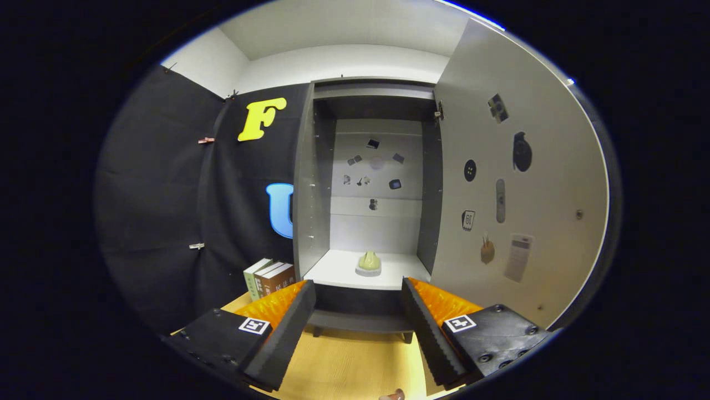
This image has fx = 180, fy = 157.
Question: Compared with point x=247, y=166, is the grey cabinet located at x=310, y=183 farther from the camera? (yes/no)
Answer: no

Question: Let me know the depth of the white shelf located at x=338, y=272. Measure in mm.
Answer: 491 mm

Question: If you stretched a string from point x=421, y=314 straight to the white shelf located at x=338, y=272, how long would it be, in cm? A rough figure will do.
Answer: 43 cm

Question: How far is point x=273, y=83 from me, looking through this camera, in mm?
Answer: 847 mm

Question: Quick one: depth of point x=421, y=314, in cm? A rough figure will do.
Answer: 9 cm

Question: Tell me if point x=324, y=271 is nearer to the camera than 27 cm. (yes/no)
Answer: no

